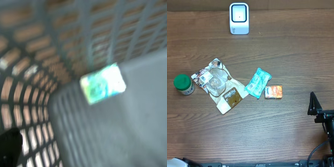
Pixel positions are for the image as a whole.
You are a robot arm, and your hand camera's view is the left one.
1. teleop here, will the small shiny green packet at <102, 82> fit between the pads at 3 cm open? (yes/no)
No.
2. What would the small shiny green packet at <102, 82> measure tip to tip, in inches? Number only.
3.1
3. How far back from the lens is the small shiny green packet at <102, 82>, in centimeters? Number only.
28.2
